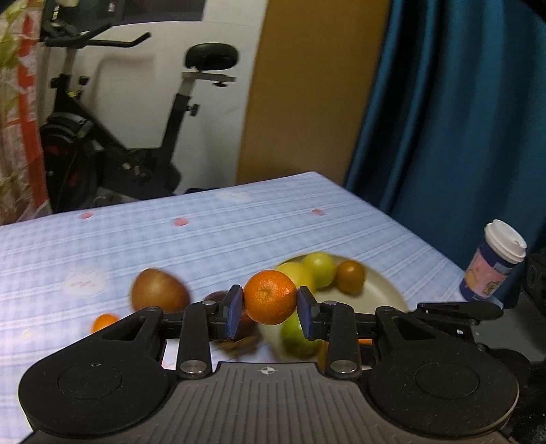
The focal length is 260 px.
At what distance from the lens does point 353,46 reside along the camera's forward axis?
0.499 meters

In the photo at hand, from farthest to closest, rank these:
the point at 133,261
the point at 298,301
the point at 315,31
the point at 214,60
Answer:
the point at 214,60
the point at 315,31
the point at 133,261
the point at 298,301

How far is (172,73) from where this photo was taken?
97.4cm

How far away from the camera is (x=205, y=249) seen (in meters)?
0.353

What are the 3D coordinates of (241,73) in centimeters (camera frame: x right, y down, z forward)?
(-13.1, -74.3, 104.1)

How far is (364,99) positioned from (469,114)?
297mm

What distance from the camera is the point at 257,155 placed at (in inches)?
26.06

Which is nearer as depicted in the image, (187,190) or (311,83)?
(311,83)

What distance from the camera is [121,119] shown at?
1054mm

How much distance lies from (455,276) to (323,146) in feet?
1.535

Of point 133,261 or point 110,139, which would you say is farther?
point 110,139

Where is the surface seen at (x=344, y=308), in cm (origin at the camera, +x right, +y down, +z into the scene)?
(3.2, 3.2, 10.0)

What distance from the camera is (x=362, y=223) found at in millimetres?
494

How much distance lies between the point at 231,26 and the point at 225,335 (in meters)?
1.265

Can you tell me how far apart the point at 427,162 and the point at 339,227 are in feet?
0.901

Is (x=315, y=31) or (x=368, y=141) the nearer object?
(x=315, y=31)

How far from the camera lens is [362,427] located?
0.040 metres

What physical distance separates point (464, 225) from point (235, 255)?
1.583ft

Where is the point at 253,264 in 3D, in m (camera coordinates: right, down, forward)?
(-0.021, 0.045, 0.344)

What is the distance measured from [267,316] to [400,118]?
653 millimetres

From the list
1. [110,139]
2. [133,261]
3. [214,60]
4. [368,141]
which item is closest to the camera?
[133,261]

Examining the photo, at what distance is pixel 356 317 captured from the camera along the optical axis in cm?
9.6

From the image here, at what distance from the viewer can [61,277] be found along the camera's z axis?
247mm
